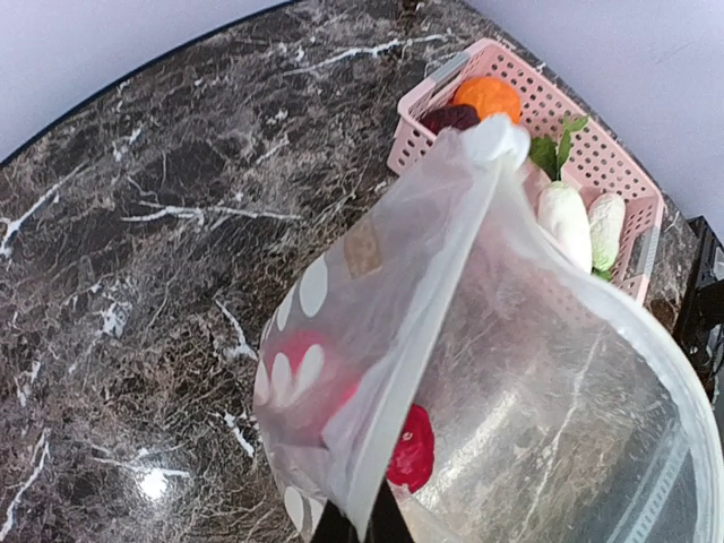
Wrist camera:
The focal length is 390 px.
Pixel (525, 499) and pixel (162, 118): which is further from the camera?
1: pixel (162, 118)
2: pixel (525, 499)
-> 1
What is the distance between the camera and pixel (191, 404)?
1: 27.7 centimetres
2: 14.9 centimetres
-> 1
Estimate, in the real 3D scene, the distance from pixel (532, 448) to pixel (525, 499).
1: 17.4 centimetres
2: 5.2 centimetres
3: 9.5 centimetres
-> 2
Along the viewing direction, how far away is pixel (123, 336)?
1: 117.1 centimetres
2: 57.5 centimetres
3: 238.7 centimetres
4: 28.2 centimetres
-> 4
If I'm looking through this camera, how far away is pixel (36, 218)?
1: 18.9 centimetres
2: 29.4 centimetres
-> 2
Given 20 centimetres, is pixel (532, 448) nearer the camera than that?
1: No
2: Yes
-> 1
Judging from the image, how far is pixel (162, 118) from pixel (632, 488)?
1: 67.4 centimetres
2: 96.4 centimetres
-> 1
